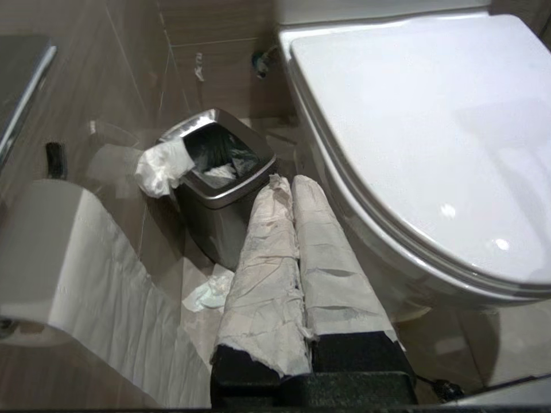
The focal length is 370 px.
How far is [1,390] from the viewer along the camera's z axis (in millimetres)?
283

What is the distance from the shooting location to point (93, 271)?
26.3cm

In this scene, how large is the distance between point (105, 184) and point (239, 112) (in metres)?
0.769

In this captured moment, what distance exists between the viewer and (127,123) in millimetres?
659

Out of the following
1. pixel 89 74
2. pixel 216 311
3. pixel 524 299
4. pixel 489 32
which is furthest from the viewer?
pixel 216 311

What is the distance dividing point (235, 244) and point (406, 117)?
1.540 feet

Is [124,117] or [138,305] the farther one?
[124,117]

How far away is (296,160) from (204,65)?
0.394m

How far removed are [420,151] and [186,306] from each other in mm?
685

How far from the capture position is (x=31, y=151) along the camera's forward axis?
0.365 meters

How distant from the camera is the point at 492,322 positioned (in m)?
0.829

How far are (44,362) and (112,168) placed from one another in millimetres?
315

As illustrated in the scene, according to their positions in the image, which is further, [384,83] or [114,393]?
[384,83]

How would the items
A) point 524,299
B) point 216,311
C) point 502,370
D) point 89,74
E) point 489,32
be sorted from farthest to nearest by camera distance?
point 216,311, point 502,370, point 489,32, point 89,74, point 524,299

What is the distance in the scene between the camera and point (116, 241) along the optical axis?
0.988ft

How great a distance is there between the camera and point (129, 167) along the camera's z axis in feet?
2.129

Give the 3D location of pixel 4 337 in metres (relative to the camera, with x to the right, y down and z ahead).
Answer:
(-0.156, 0.076, 0.204)

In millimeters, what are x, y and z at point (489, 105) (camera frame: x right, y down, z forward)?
(300, -142, 538)

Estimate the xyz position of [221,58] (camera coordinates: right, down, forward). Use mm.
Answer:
(-158, -432, 1091)

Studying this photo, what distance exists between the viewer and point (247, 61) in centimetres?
110.0

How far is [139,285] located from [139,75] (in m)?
0.538

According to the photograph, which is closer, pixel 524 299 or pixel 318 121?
pixel 524 299

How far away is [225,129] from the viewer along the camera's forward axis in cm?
81.0
